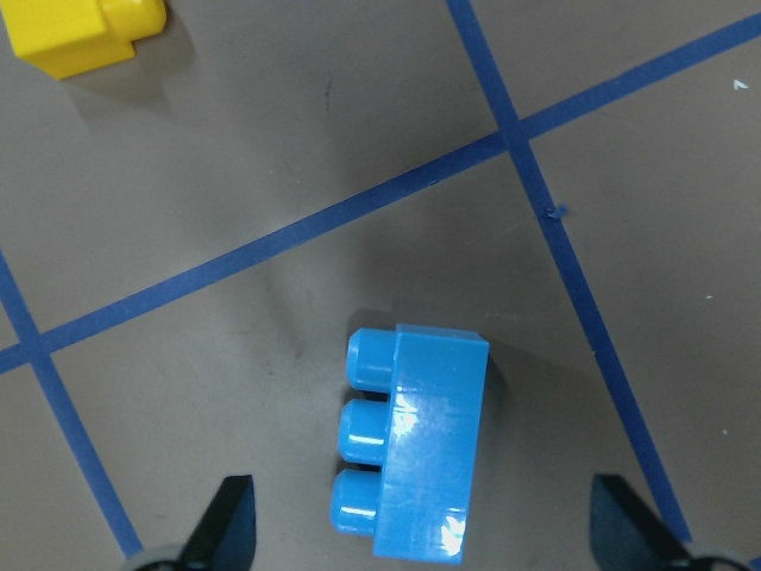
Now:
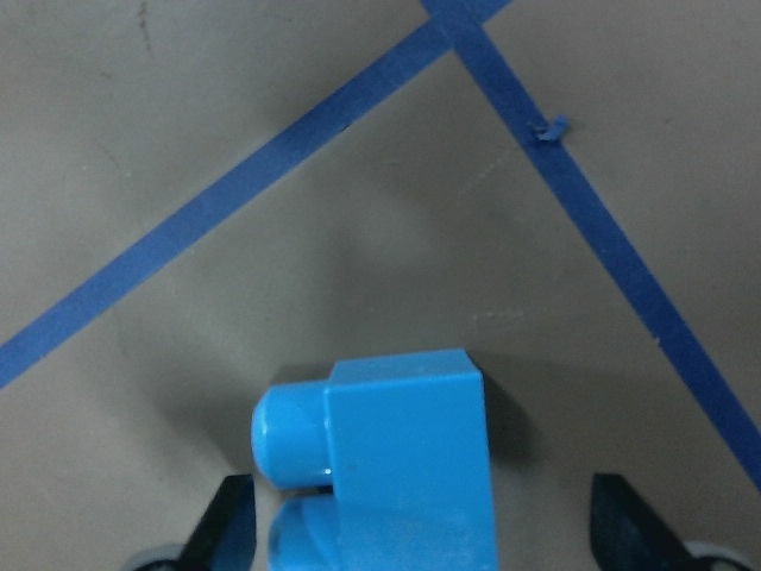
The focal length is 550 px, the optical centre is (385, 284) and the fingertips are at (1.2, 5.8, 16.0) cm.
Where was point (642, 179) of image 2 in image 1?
[605, 253]
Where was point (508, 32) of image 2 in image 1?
[543, 148]
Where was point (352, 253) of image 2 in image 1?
[420, 260]
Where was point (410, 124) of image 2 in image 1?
[473, 190]
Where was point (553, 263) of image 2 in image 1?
[542, 292]
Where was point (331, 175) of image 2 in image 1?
[418, 210]
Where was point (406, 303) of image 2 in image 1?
[447, 299]
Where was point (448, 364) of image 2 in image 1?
[469, 336]
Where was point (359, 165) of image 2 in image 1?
[436, 208]
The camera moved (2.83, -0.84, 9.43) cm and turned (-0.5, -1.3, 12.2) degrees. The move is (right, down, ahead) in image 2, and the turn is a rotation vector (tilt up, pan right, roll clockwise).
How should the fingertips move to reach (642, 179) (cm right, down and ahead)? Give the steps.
Match in image 1: (605, 253)
Lens distortion: small
With the camera's turn undone = (605, 253) rotated by (0.5, 1.3, -12.2) degrees = (608, 200)
Disparity in x = 608 − 642 = -34 px
Pixels from centre = 608 − 385 = 223 px
Depth = (focal length × move right − pixels from centre × move ahead) / disparity = (550 × 2.83 − 223 × 9.43) / (-34) = (1556.5 − 2102.89) / (-34) = -546.39 / (-34) = 16.1 cm
Right of the camera = (x − centre x) × depth / focal length = (642 − 385) × 16.1 / 550 = 7.5 cm
Down from the camera = (y − centre y) × depth / focal length = (179 − 284) × 16.1 / 550 = -3.1 cm
From the fingertips = (right, down, depth) − fingertips = (7.5, -3.1, 16.1) − (1.2, 5.8, 16.0) = (6.3, -8.9, 0.1) cm
Between the fingers? no
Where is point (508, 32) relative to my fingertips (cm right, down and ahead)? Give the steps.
Match in image 1: (543, 148)
Lens distortion: small
With the camera's turn undone = (543, 148) rotated by (0.5, 1.3, -12.2) degrees = (524, 110)
Disparity in y = 110 − 32 = 78 px
Pixels from centre = 110 − 284 = -174 px
Depth = (focal length × move down − pixels from centre × move ahead) / disparity = (550 × (-0.84) − (-174) × 9.43) / 78 = (-462 − (-1640.82)) / 78 = 1178.82 / 78 = 15.1 cm
Right of the camera = (x − centre x) × depth / focal length = (508 − 385) × 15.1 / 550 = 3.4 cm
Down from the camera = (y − centre y) × depth / focal length = (32 − 284) × 15.1 / 550 = -6.9 cm
From the fingertips = (right, down, depth) − fingertips = (3.4, -6.9, 15.1) − (1.2, 5.8, 16.0) = (2.2, -12.7, -0.9) cm
Between the fingers? no
